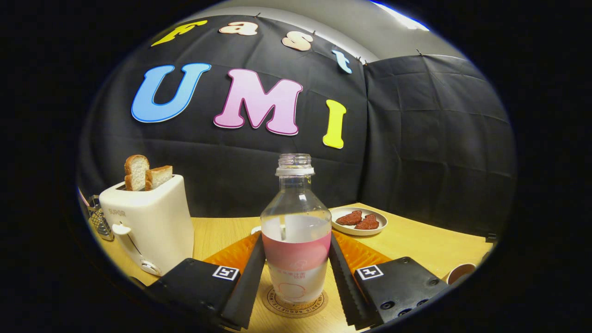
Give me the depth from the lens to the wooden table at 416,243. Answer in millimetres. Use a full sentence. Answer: Seen from the camera, the wooden table at 416,243 lies at a depth of 306 millimetres.
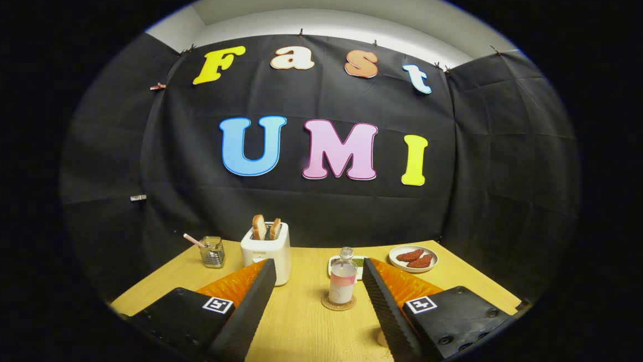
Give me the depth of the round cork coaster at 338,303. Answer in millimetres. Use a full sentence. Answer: Seen from the camera, the round cork coaster at 338,303 lies at a depth of 353 millimetres.
